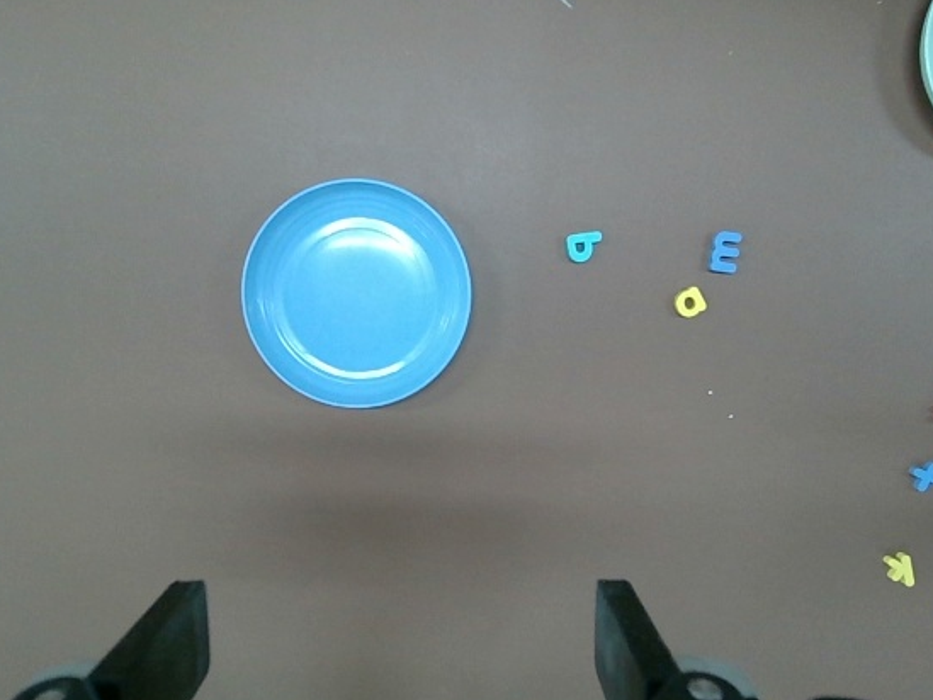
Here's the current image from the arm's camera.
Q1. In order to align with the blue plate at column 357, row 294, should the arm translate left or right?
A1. left

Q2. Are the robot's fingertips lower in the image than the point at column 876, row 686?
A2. no

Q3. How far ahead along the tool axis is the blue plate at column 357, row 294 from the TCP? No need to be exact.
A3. roughly 17 inches

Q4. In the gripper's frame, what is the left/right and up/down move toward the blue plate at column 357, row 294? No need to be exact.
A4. 3 inches left; 3 inches up

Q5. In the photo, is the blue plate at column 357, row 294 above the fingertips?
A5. yes

